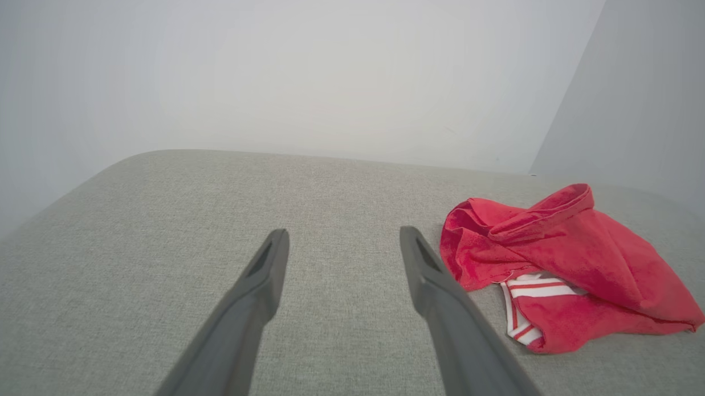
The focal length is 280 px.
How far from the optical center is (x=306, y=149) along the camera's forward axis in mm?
712

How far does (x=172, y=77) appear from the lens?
59.8cm

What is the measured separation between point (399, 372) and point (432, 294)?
0.567 ft

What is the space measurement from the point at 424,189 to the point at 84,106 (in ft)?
2.559

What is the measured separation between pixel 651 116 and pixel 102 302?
3.241 ft

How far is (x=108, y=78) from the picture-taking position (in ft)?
1.933

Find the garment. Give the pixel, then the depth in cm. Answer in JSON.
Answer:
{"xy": [560, 265], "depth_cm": 26.0}

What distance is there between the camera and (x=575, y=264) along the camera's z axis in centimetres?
25.3

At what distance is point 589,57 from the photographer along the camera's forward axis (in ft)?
2.045

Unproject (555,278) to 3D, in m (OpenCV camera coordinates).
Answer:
(0.194, 0.077, 0.270)

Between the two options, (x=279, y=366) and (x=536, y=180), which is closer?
(x=279, y=366)

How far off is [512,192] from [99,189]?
622mm

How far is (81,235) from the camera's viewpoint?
12.02 inches

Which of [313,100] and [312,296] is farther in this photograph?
[313,100]

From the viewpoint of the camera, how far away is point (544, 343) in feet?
0.732

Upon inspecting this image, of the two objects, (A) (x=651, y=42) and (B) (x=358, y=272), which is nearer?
(B) (x=358, y=272)

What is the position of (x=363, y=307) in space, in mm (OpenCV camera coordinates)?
(10, 97, 253)

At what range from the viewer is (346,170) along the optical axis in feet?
1.529
